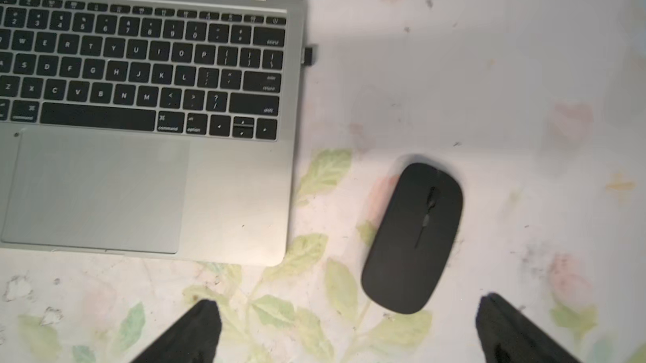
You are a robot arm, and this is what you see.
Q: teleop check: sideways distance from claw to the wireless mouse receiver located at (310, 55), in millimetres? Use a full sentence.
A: Measured sideways from the fingers, the position of the wireless mouse receiver located at (310, 55) is 29 mm left.
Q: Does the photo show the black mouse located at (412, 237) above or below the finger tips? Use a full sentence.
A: In the photo, the black mouse located at (412, 237) is above the finger tips.
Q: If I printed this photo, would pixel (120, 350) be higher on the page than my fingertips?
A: No.
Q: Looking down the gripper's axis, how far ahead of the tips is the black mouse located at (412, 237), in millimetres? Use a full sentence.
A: Looking down the gripper's axis, the fingertips are behind the black mouse located at (412, 237) by 100 mm.
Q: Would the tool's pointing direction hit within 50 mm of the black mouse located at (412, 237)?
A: no
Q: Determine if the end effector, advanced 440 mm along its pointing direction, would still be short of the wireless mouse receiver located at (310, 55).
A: no
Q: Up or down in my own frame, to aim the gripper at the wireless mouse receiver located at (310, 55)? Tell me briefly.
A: It's up.
